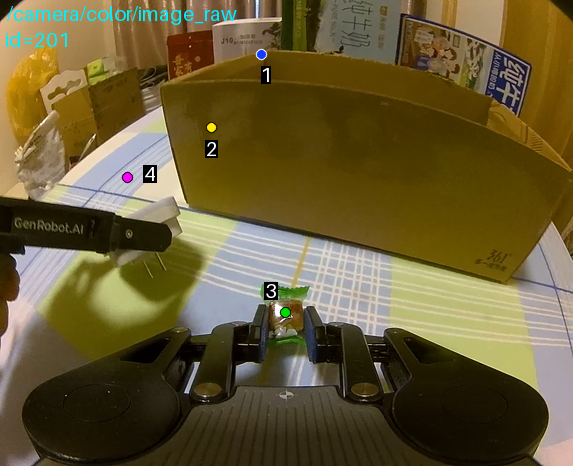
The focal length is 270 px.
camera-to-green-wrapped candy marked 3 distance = 5 inches
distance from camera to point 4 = 12 inches
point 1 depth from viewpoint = 12 inches
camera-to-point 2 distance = 7 inches
